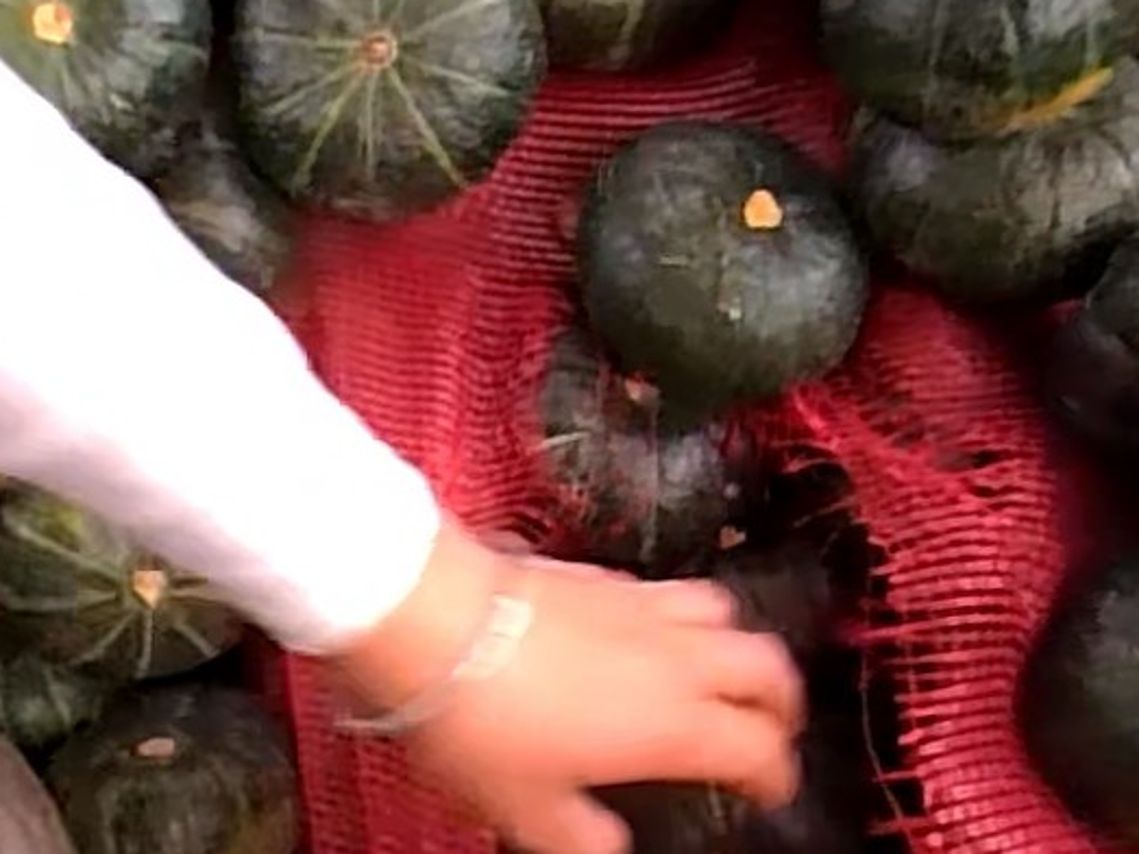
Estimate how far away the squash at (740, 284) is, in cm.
45.5
